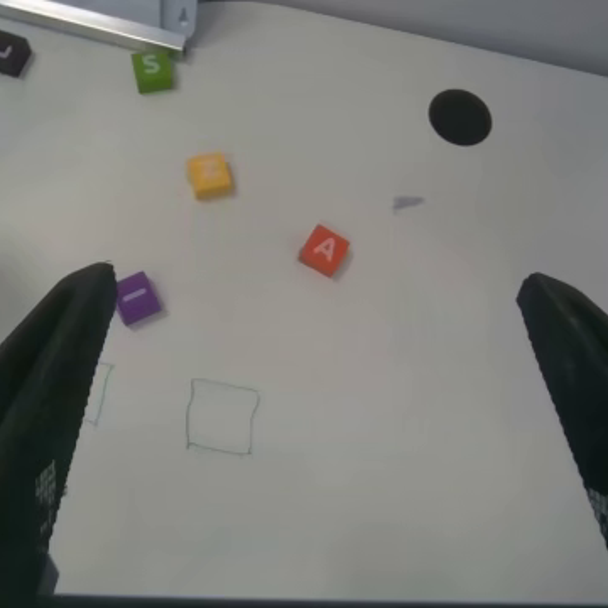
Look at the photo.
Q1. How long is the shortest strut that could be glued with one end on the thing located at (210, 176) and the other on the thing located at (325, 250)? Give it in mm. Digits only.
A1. 73

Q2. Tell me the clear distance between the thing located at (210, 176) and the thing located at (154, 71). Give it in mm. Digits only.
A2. 74

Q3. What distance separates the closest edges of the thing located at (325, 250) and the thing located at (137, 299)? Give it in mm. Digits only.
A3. 112

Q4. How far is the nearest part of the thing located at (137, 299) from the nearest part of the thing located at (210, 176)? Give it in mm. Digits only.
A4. 77

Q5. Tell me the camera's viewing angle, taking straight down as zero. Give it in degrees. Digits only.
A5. 19

